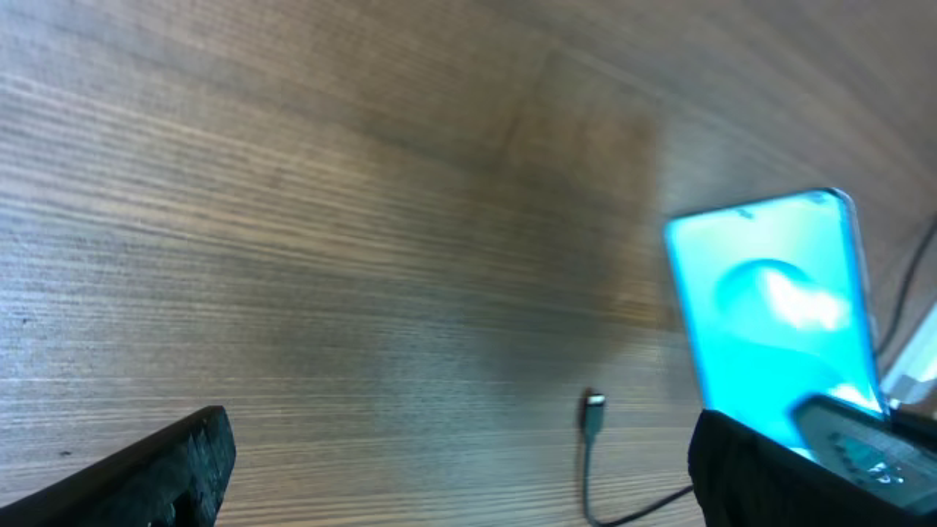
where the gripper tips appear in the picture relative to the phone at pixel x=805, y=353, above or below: Below.
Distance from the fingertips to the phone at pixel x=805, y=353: 19.6 cm.
